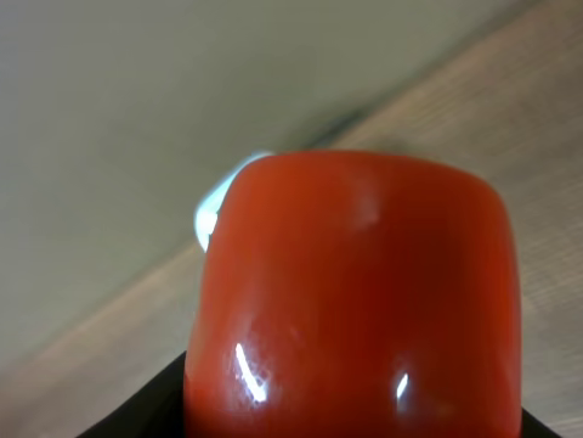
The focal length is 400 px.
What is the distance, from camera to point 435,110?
27.7cm

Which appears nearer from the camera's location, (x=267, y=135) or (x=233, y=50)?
(x=233, y=50)

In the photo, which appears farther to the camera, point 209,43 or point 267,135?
point 267,135

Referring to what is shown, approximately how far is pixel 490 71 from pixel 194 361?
10.76 inches

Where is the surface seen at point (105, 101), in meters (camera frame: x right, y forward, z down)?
(-0.108, 0.237, -0.068)

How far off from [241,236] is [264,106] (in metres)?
0.23

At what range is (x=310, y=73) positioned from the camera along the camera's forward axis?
262 mm

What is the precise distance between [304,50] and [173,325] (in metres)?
0.30

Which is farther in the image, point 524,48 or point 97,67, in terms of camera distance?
point 524,48

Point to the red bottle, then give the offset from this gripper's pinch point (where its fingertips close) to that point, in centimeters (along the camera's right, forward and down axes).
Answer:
[354, 292], offset (0.1, -3.5, -2.3)

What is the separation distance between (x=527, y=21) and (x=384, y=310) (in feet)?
0.92

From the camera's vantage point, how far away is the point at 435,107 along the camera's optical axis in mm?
277

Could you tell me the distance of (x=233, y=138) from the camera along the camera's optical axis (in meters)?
0.30

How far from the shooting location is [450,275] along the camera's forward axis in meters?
0.06

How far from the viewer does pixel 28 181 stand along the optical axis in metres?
0.28

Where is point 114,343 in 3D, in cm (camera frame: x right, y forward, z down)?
(-20.0, 46.5, 14.2)

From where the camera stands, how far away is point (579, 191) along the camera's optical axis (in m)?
0.21

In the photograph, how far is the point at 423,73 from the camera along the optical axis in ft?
0.95
